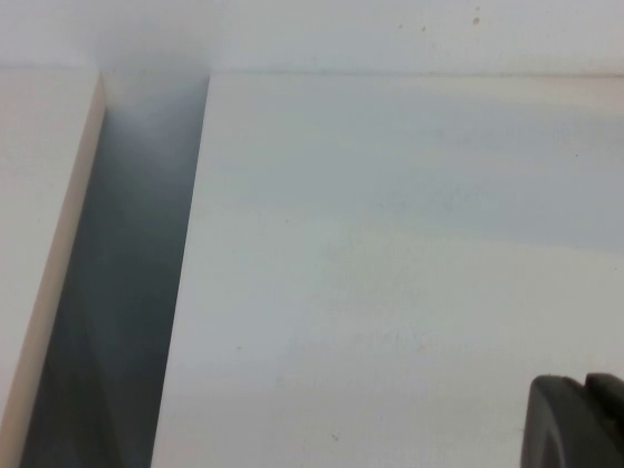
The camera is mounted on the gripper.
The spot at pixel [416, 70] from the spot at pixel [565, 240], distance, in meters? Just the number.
0.228
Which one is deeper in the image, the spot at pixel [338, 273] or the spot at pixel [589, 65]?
spot at pixel [589, 65]
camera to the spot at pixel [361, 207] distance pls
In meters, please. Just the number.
0.435
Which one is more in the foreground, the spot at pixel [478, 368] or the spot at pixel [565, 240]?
spot at pixel [478, 368]
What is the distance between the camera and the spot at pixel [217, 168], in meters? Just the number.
0.467
